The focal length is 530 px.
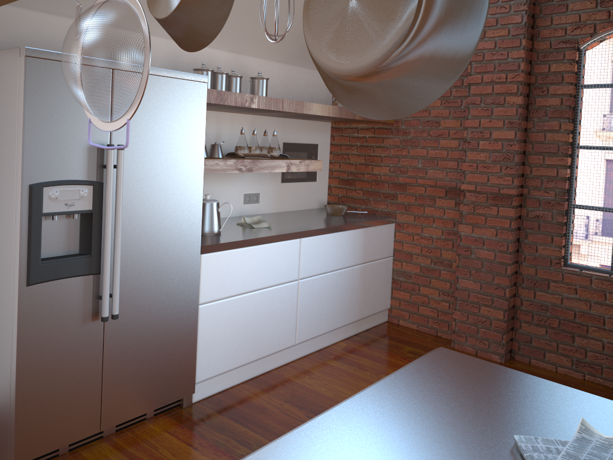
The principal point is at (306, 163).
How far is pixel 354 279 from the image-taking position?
3.92 metres

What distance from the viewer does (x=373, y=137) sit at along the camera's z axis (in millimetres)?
4470

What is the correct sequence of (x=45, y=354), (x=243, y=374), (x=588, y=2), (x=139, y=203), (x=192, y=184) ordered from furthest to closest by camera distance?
(x=588, y=2)
(x=243, y=374)
(x=192, y=184)
(x=139, y=203)
(x=45, y=354)

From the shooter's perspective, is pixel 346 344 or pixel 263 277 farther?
pixel 346 344

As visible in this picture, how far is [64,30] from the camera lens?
290 cm

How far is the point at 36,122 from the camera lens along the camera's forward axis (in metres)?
2.13

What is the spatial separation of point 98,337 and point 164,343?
0.37 meters

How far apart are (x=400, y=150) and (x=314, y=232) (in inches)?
46.8

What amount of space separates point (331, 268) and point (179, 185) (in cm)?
145

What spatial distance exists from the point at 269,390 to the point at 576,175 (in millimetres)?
2488

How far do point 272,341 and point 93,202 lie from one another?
1.53 meters

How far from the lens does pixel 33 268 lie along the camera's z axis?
7.02 ft

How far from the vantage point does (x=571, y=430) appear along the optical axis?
1.04 meters

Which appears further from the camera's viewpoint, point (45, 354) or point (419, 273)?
point (419, 273)

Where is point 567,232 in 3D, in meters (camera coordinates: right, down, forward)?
(1.75, 0.46, 3.53)

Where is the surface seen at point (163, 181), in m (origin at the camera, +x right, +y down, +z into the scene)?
(-0.71, 0.09, 2.60)

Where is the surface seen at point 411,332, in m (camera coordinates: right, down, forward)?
(0.82, 1.32, 4.13)

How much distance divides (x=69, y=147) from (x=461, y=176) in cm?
277

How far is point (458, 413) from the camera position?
1.09 meters

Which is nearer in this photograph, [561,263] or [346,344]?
[561,263]

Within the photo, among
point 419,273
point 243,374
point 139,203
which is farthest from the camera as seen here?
point 419,273

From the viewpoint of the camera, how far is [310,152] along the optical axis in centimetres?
456

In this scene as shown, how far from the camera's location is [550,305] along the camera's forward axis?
11.6ft
